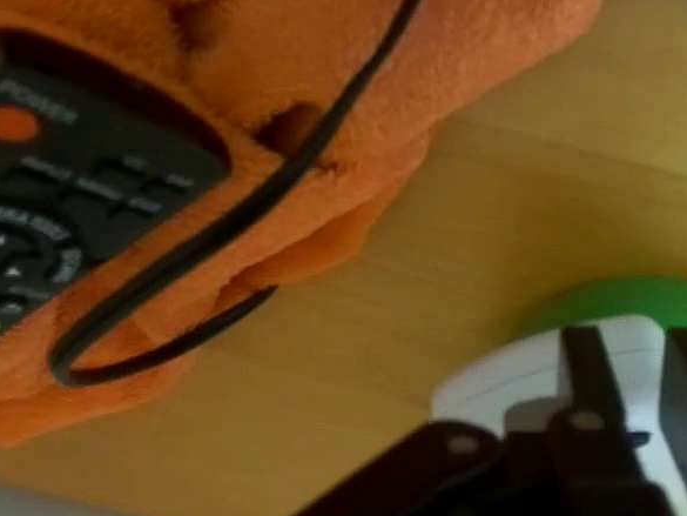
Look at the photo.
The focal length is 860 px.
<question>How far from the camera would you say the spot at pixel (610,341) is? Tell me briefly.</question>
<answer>18.4 cm.</answer>
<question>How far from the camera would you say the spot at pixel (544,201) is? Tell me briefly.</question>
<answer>25.0 cm.</answer>
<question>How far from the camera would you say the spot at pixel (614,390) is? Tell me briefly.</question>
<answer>13.3 cm.</answer>
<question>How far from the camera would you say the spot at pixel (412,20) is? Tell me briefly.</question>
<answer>18.2 cm.</answer>
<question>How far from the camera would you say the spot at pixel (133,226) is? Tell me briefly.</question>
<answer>18.6 cm.</answer>
